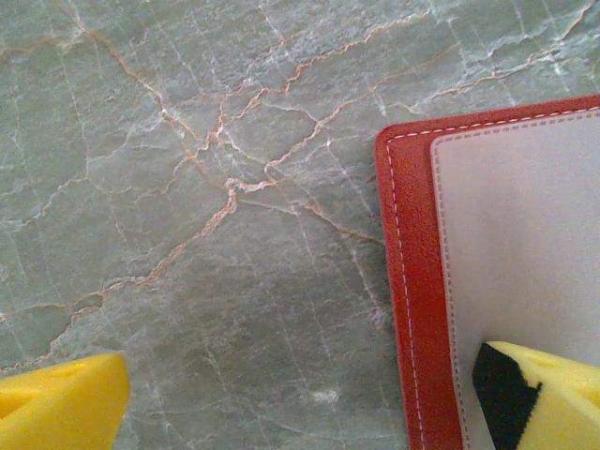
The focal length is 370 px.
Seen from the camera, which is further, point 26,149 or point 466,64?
point 26,149

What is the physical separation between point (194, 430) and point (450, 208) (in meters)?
0.10

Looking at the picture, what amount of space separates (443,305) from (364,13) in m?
0.08

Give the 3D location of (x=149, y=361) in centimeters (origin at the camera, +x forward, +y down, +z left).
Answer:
(11.2, 4.2, 4.5)

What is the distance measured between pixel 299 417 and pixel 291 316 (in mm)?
30

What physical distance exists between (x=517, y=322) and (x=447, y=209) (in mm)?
35

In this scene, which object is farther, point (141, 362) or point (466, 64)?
point (141, 362)

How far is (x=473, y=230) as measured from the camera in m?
0.10

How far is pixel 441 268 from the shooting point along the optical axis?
0.311 ft

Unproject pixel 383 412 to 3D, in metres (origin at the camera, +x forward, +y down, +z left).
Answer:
(0.102, 0.052, -0.025)

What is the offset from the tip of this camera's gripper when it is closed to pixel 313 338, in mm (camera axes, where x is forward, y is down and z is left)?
(10, -3, -4)

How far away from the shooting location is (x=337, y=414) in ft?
0.34

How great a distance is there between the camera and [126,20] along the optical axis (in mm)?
105

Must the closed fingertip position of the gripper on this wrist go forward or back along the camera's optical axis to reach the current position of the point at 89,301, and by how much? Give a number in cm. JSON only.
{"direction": "forward", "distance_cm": 2.1}

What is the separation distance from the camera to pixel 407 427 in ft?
0.33

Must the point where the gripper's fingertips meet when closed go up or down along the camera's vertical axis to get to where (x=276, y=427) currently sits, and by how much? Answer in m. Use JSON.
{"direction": "down", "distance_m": 0.025}

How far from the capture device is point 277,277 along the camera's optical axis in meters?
0.10

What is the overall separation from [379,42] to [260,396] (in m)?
0.10

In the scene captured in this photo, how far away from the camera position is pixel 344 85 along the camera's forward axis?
97mm

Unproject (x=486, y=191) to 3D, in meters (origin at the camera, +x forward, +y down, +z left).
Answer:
(0.093, -0.009, -0.049)

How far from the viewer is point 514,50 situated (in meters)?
0.09

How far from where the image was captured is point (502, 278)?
9.5cm

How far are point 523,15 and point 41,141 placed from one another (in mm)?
138

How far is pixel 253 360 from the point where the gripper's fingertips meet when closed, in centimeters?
2.0
